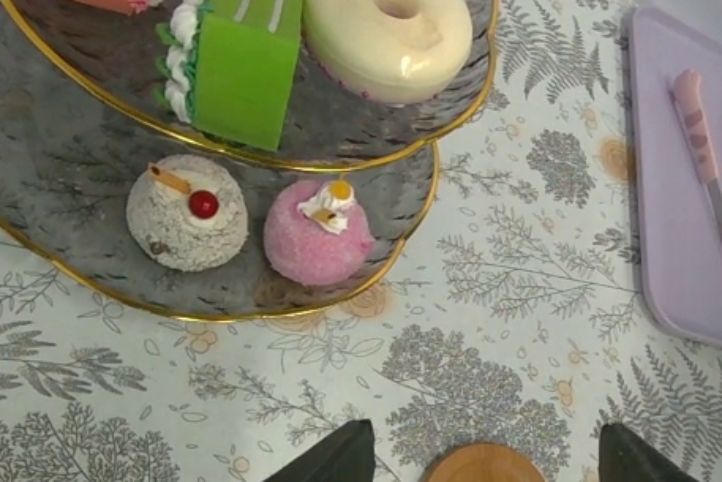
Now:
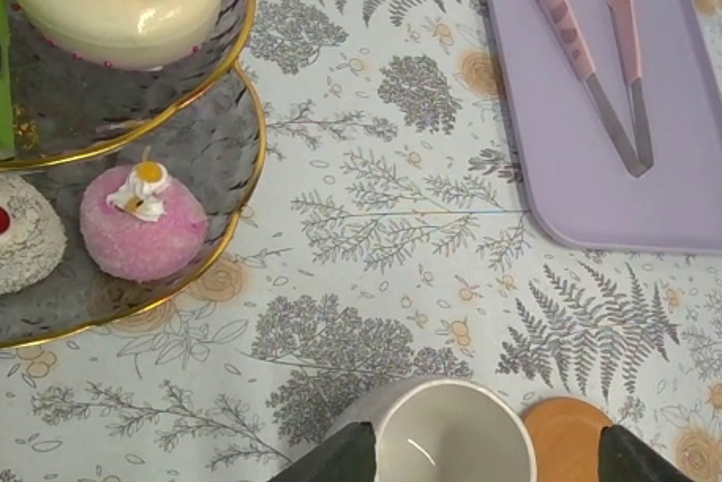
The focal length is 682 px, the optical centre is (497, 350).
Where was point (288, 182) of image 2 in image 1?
[438, 222]
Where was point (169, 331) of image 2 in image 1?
[315, 335]
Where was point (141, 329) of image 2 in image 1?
[292, 328]
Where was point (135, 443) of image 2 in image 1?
[268, 432]
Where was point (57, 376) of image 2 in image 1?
[214, 355]
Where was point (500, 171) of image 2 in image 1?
[620, 250]
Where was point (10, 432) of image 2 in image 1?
[166, 397]
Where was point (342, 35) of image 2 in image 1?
[503, 102]
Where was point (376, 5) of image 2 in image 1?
[536, 81]
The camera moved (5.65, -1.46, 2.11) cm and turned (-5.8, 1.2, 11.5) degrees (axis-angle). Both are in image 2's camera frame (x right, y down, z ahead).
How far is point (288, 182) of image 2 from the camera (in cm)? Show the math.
In image 1: (438, 222)
Lens distortion: small
With the camera's turn undone = (438, 222) rotated by (5.8, -1.2, -11.5) degrees = (390, 165)
Parallax in x = 390 - 288 = 102 px
Pixels from centre = 390 - 497 = -107 px
Depth = (focal length · move right - pixels from centre · move ahead) / parallax = (682 · 5.65 - (-107) · 2.11) / 102 = (3853.3 - (-225.77)) / 102 = 4079.07 / 102 = 40.0 cm
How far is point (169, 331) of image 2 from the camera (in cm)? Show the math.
In image 1: (315, 335)
Lens distortion: small
With the camera's turn undone = (315, 335) rotated by (5.8, -1.2, -11.5) degrees = (293, 304)
Parallax in x = 293 - 169 = 124 px
Pixels from centre = 293 - 497 = -204 px
Depth = (focal length · move right - pixels from centre · move ahead) / parallax = (682 · 5.65 - (-204) · 2.11) / 124 = (3853.3 - (-430.44)) / 124 = 4283.74 / 124 = 34.5 cm
